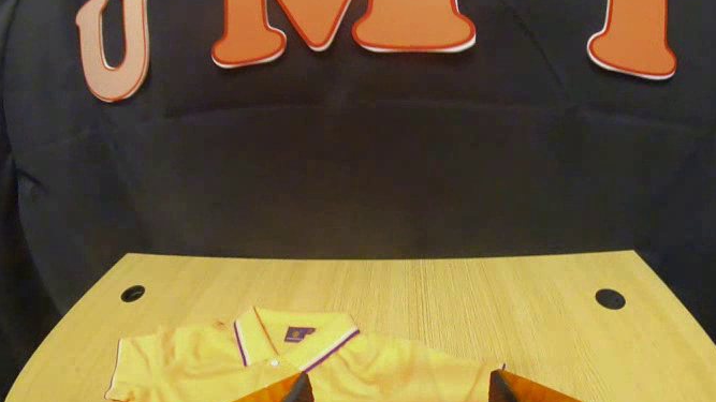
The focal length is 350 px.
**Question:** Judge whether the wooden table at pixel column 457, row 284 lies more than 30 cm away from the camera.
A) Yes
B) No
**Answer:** A) Yes

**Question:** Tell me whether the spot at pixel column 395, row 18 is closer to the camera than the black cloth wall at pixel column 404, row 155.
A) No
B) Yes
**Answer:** B) Yes

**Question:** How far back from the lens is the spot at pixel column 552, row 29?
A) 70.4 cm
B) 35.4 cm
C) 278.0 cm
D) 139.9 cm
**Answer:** B) 35.4 cm

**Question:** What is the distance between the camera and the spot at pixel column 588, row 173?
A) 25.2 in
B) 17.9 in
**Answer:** B) 17.9 in

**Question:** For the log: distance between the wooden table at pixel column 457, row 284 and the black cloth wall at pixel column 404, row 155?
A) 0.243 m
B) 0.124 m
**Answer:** A) 0.243 m

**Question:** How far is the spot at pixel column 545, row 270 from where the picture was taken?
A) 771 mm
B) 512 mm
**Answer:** B) 512 mm

